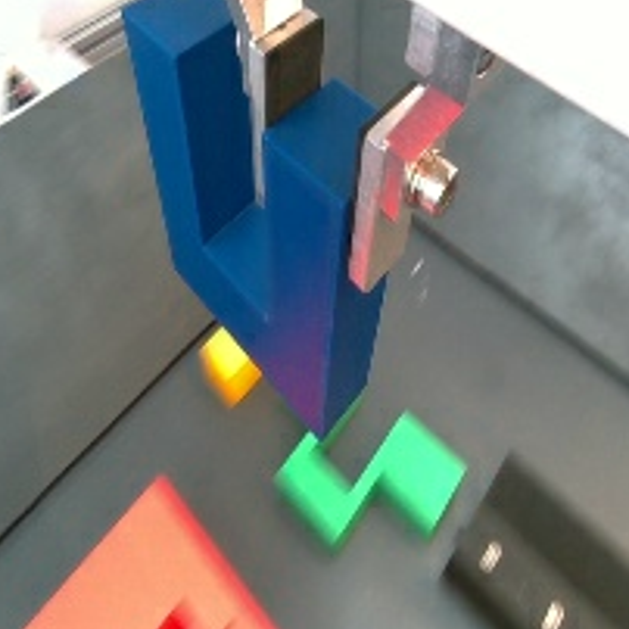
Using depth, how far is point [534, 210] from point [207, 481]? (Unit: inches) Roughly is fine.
About 15 in.
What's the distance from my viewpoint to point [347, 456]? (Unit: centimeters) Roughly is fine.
About 43 cm.
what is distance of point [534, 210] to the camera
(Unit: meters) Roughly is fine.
About 0.50 m.
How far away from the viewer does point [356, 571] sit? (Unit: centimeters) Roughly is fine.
About 38 cm.
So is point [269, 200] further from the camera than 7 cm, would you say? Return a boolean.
True
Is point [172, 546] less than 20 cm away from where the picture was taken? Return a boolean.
False
